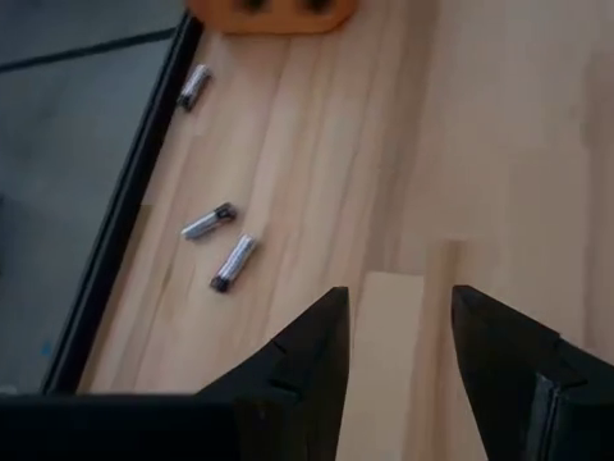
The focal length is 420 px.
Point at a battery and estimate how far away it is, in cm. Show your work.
Position in the image: (198, 76)
Edge pixels: (183, 107), (205, 65)
Size in pixels = √((205 - 183)² + (107 - 65)²) = 47 px
True size ≈ 5.0 cm
Depth = focal length · true size / size in pixels = 420 · 5.0 / 47 = 44.7 cm
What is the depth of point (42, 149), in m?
2.118
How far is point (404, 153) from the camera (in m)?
0.308
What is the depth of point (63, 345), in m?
0.358
